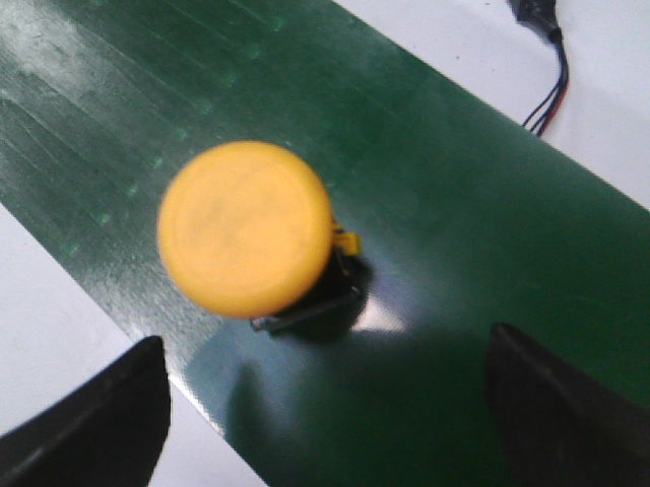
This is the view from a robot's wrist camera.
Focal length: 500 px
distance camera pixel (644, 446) 0.067 m from the camera.
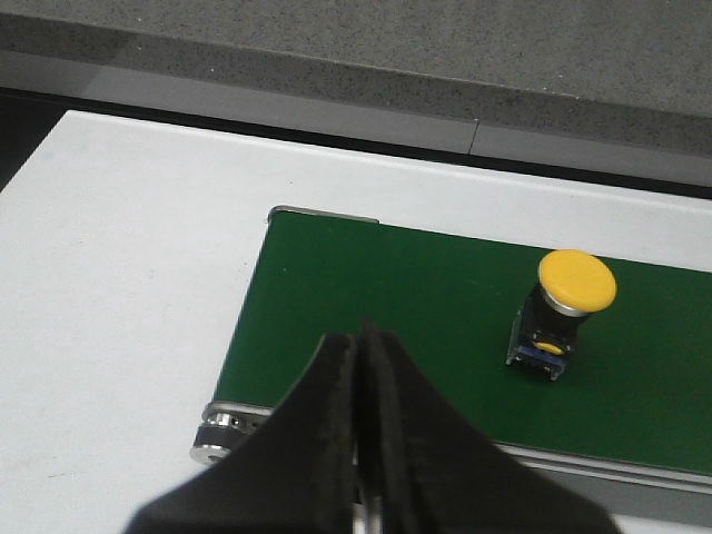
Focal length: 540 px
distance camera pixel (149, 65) 0.518 m from the camera.
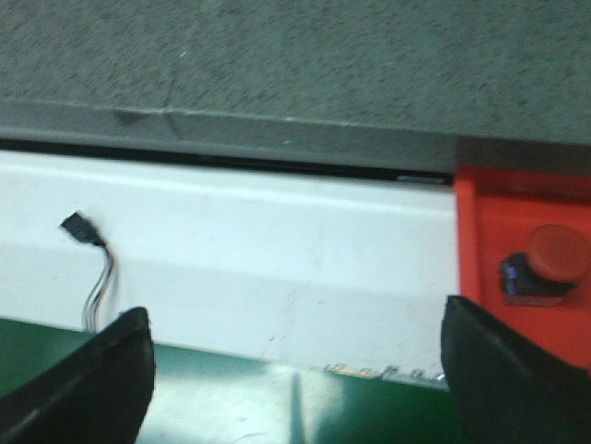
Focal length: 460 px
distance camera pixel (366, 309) 0.354 m from the camera.
